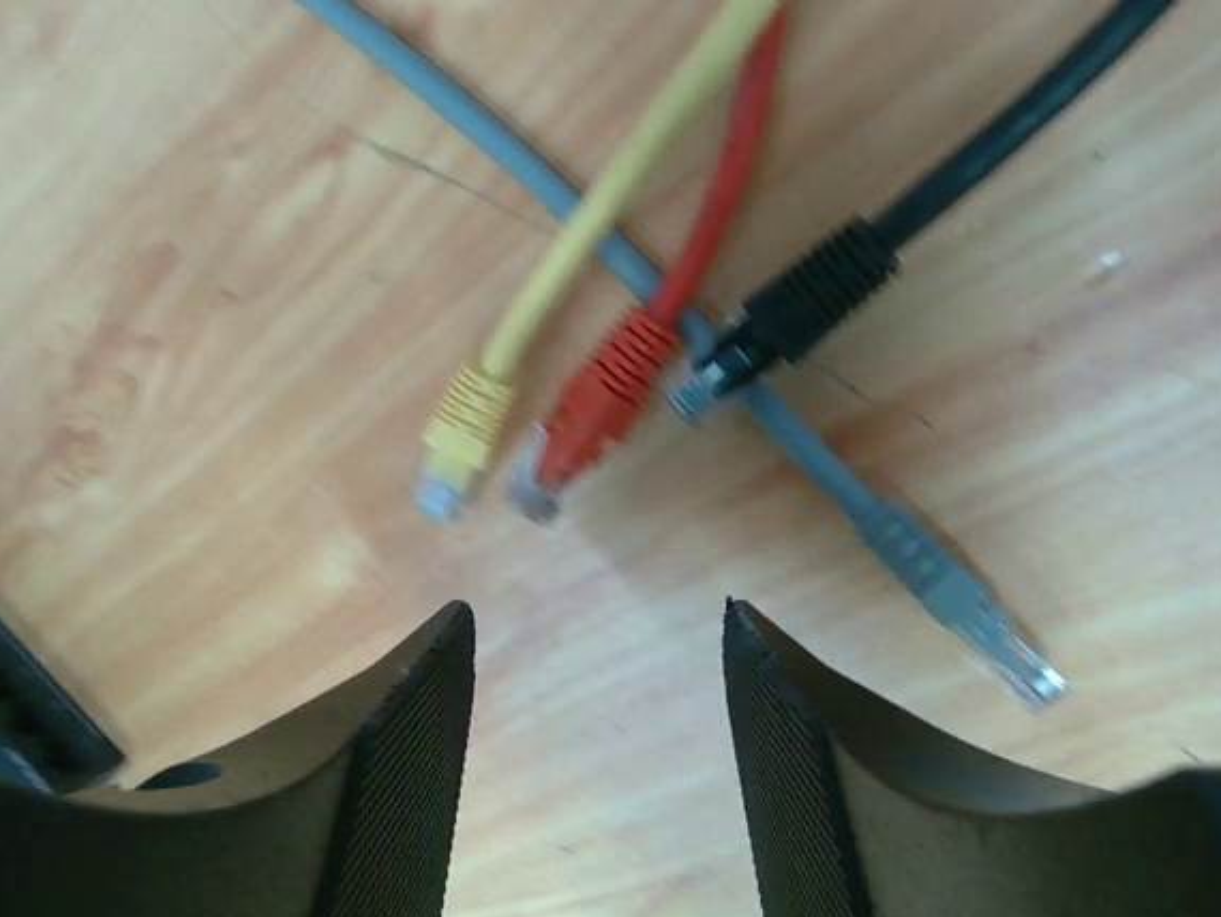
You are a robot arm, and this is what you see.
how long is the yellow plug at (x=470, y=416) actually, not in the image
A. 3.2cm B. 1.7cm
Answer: A
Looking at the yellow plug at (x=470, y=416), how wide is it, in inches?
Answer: 0.6in
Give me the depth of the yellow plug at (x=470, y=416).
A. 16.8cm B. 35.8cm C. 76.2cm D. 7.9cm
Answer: A
